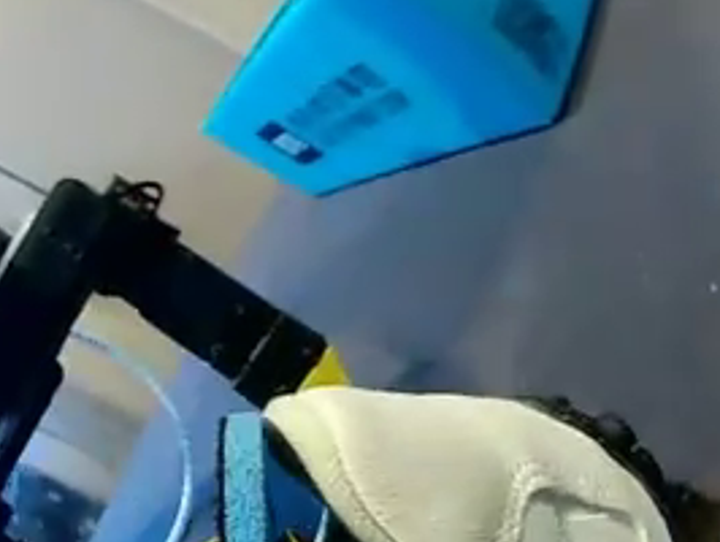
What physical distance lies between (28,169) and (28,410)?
1.701 metres

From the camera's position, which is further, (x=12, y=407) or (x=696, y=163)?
(x=696, y=163)

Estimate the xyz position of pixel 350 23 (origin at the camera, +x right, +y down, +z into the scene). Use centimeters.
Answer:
(-0.1, -13.5, 29.1)

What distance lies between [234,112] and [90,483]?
5.682 ft

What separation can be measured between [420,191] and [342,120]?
0.253 ft

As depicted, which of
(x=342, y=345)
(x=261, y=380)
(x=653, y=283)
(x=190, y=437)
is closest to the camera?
(x=261, y=380)

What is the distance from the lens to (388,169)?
450mm

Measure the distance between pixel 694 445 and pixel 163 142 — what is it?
1.691 meters

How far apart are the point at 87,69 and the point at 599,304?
1710 millimetres

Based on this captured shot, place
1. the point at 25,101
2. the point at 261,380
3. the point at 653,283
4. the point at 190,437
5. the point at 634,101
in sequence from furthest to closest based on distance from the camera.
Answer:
the point at 25,101, the point at 190,437, the point at 634,101, the point at 653,283, the point at 261,380

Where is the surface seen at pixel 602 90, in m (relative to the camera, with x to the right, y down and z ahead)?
(0.128, -0.094, 0.269)

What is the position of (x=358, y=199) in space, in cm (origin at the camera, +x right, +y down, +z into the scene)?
(0.0, -6.2, 49.3)

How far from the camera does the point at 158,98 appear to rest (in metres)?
1.596

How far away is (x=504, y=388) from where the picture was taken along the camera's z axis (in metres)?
0.226

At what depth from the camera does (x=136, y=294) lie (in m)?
0.129

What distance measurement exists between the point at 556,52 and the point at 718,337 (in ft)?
0.637

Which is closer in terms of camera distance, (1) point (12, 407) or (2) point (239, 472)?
(2) point (239, 472)

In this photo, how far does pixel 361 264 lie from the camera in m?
0.416

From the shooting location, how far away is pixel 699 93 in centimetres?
20.7

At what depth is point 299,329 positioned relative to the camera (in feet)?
0.421

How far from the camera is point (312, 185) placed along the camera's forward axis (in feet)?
1.863

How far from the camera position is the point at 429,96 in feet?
1.073

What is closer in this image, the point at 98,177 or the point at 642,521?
the point at 642,521
